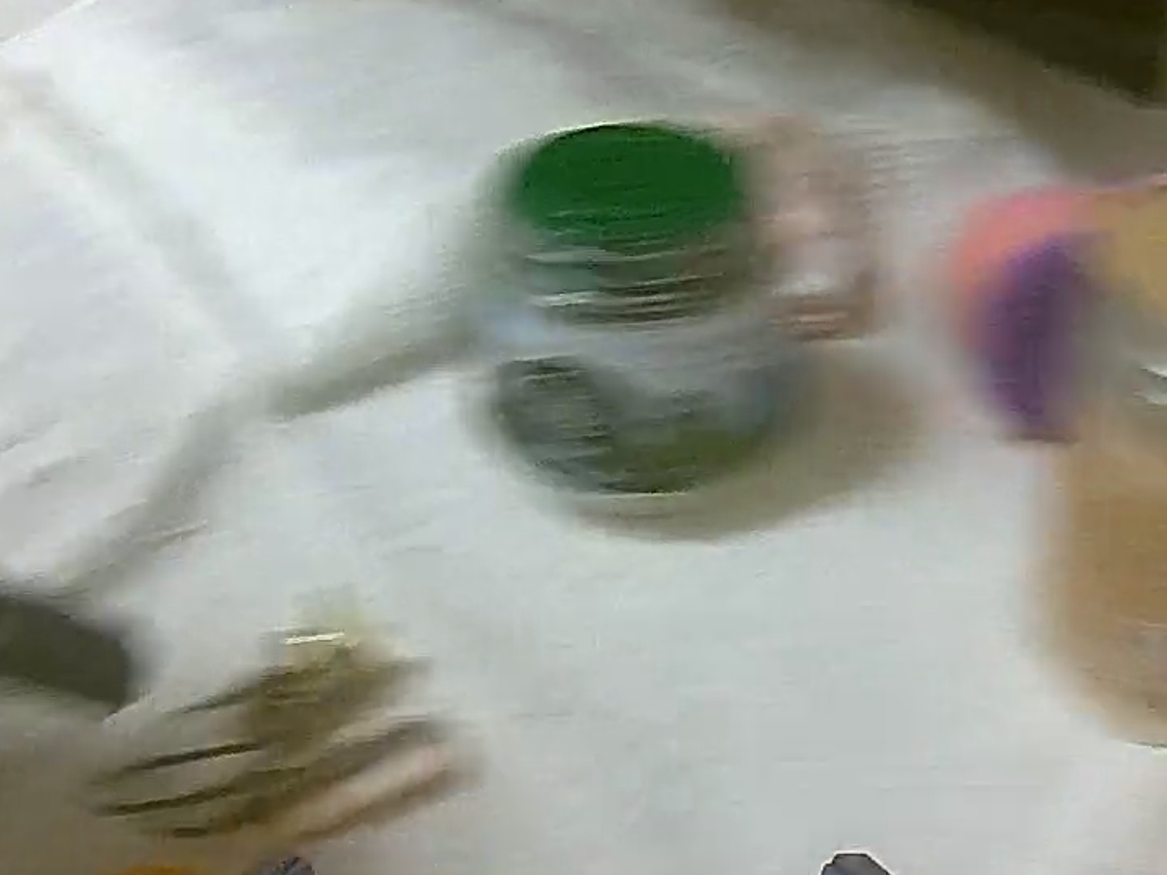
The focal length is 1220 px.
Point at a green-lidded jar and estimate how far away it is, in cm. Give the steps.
Position in the image: (632, 337)
Opposite edges: (481, 331), (772, 292)
Apparent size = sqrt((772 - 481)**2 + (331 - 292)**2) = 294 px
Actual size ~ 7.0 cm
Depth = focal length * actual size / apparent size = 1220 * 7.0 / 294 = 29.0 cm
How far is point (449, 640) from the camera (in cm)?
28.4
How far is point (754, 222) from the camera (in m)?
0.272
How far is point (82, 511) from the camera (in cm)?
32.4
